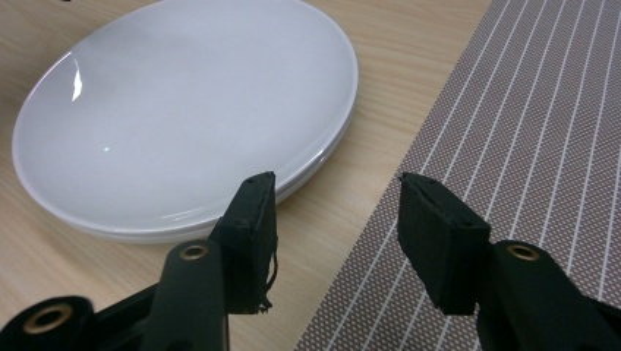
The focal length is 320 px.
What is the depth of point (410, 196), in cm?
8.8
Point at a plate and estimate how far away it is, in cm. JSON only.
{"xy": [182, 110], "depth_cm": 21.5}
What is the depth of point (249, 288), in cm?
7.3
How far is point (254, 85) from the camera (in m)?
0.221
